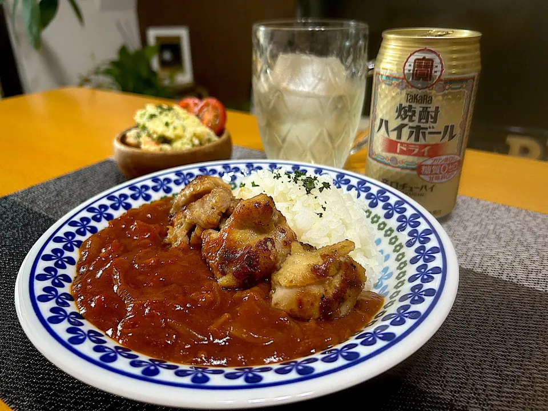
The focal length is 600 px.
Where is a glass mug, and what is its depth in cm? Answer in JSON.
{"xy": [309, 87], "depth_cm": 46.3}
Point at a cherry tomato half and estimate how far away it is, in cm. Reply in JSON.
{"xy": [212, 115], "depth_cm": 52.1}
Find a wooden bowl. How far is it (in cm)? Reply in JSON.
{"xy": [166, 159], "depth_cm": 46.7}
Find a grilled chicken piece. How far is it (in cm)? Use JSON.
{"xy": [317, 282], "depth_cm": 31.6}
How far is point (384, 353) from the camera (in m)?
0.275
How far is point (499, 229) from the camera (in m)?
0.420
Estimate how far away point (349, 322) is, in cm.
31.1
